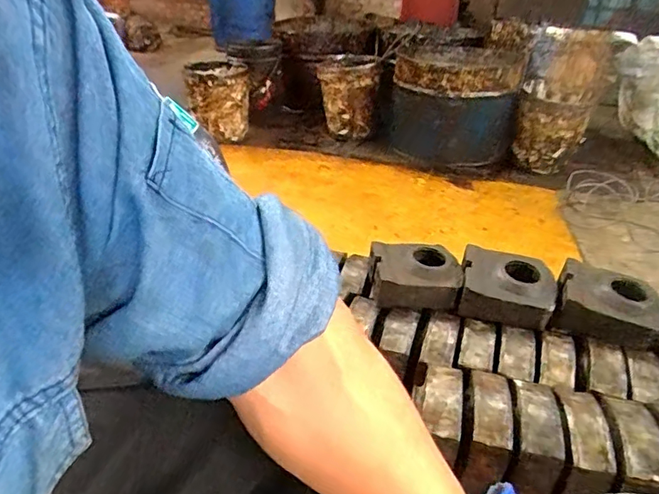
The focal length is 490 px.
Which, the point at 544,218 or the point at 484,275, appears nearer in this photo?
the point at 484,275

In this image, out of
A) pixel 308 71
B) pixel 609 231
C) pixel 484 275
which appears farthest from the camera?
pixel 308 71

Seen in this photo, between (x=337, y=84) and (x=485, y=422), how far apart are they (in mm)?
1864

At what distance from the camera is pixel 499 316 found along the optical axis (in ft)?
3.30

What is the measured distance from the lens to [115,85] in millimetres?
214

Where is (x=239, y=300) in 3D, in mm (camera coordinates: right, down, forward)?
(-47, 28, 260)

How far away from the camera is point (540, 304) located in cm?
96.9

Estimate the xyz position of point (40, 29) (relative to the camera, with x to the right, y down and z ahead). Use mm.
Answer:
(-107, -81, 184)

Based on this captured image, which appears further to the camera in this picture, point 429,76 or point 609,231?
point 429,76

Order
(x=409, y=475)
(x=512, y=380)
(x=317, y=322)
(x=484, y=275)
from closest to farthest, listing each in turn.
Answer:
1. (x=317, y=322)
2. (x=409, y=475)
3. (x=512, y=380)
4. (x=484, y=275)

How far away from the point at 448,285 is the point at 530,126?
1.37 m

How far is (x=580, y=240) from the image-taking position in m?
1.74

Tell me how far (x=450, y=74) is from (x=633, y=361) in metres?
1.36

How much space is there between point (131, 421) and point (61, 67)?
25.5 centimetres

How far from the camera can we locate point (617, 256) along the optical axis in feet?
5.51

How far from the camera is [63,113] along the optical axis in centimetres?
19.5

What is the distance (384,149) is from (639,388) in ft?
5.25

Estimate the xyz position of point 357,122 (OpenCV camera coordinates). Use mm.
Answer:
(137, -618, 2426)

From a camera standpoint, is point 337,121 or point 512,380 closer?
point 512,380

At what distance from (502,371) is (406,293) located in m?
0.25

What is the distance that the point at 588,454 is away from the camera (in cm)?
75.7

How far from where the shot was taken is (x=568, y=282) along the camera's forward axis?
103.1 cm

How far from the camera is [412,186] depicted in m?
1.97
